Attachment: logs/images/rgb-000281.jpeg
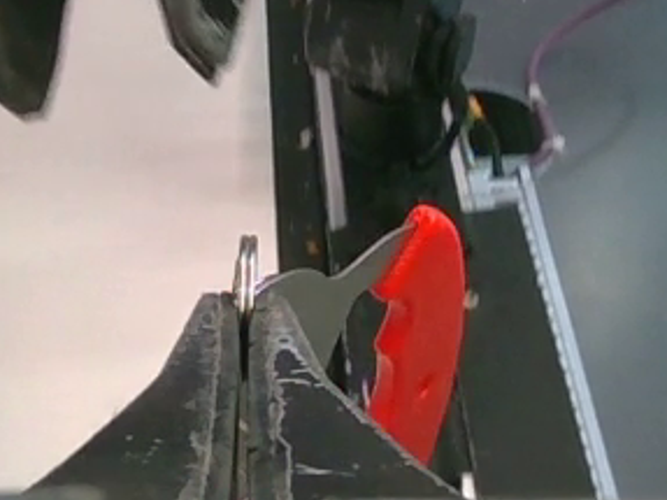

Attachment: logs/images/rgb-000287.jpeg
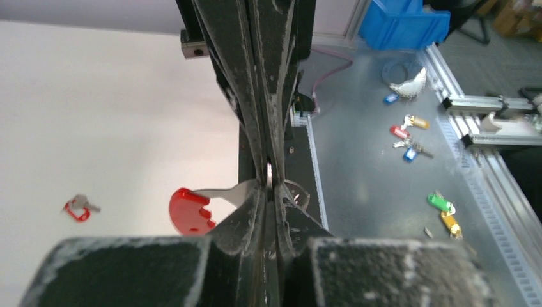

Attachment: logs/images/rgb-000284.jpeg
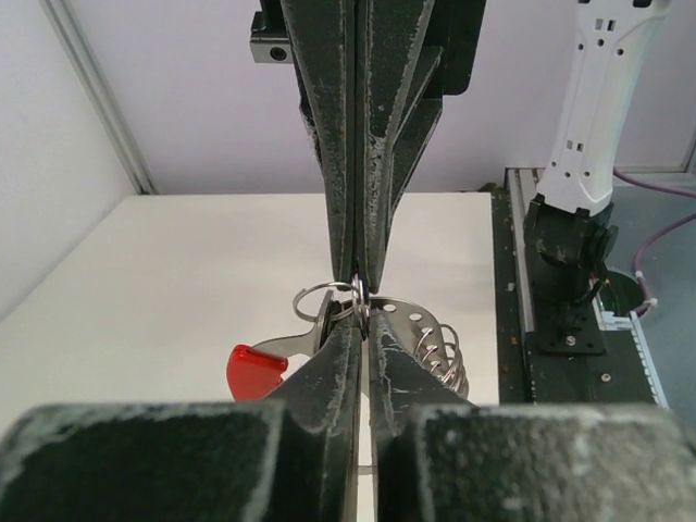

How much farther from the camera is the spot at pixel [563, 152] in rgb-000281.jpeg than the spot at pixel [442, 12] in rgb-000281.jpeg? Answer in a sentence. From the viewpoint, the spot at pixel [563, 152] in rgb-000281.jpeg is farther than the spot at pixel [442, 12] in rgb-000281.jpeg by approximately 11.7 cm.
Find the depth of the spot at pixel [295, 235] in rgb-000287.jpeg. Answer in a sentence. The spot at pixel [295, 235] in rgb-000287.jpeg sits 7.9 cm from the camera.
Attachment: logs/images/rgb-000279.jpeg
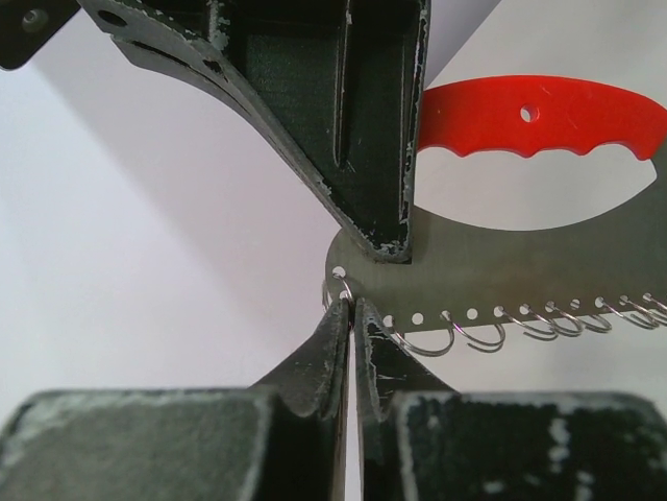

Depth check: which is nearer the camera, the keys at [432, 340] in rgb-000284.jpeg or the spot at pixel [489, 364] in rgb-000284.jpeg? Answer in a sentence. Between the keys at [432, 340] in rgb-000284.jpeg and the spot at pixel [489, 364] in rgb-000284.jpeg, the one that comes first in depth is the keys at [432, 340] in rgb-000284.jpeg.
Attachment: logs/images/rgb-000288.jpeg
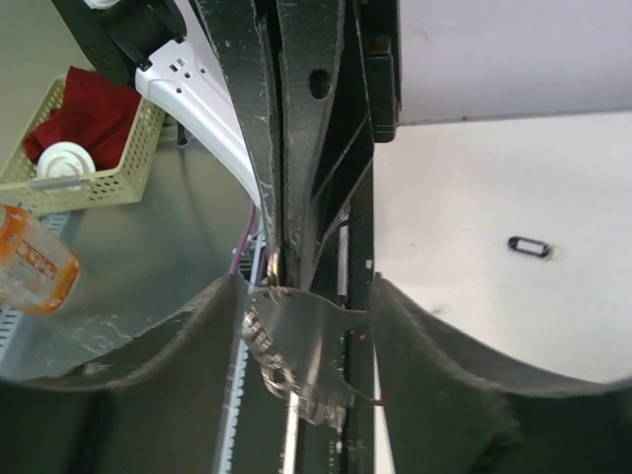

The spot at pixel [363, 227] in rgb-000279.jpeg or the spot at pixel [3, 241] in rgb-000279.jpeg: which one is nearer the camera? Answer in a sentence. From the camera's viewpoint, the closer of the spot at pixel [363, 227] in rgb-000279.jpeg and the spot at pixel [3, 241] in rgb-000279.jpeg is the spot at pixel [363, 227] in rgb-000279.jpeg.
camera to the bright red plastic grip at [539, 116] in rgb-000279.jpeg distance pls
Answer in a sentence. Relative to the camera, the bright red plastic grip at [539, 116] in rgb-000279.jpeg sits at a depth of 15.3 cm.
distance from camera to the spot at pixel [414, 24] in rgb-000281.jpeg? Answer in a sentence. The distance between the lens and the spot at pixel [414, 24] in rgb-000281.jpeg is 53.0 cm.
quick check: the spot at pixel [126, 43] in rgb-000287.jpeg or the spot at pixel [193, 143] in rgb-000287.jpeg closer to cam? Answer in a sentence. Between the spot at pixel [193, 143] in rgb-000287.jpeg and the spot at pixel [126, 43] in rgb-000287.jpeg, the nearer to the camera turns out to be the spot at pixel [193, 143] in rgb-000287.jpeg.
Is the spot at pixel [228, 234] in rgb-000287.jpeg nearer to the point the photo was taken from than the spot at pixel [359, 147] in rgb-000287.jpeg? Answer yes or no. yes
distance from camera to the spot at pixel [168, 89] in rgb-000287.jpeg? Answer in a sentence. The range from the camera to the spot at pixel [168, 89] in rgb-000287.jpeg is 63.5 cm.
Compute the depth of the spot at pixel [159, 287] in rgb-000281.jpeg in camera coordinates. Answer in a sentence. The distance from the camera to the spot at pixel [159, 287] in rgb-000281.jpeg is 60.2 cm.
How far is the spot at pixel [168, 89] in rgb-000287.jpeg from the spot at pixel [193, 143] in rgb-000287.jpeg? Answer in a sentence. The spot at pixel [168, 89] in rgb-000287.jpeg and the spot at pixel [193, 143] in rgb-000287.jpeg sit about 16.6 cm from each other.
